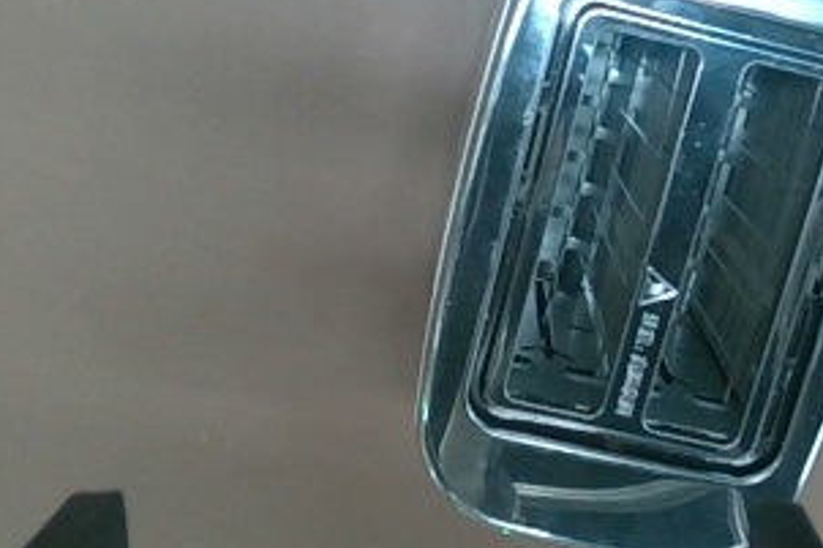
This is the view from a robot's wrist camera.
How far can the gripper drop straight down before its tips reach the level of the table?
38.9 centimeters
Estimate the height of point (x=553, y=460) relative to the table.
17.7 centimeters
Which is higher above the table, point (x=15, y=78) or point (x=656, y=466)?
Point (x=656, y=466)
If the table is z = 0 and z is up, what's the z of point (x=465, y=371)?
18.0 centimeters
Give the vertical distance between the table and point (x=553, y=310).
16.4 centimeters
